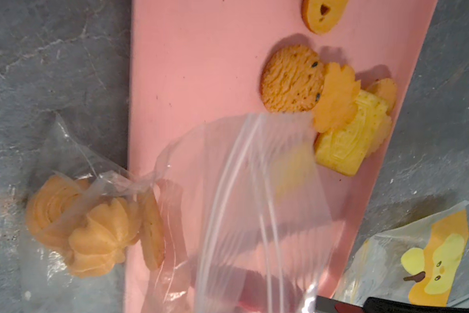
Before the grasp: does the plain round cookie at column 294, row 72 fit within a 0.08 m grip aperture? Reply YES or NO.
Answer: YES
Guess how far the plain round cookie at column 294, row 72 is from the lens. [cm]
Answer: 20
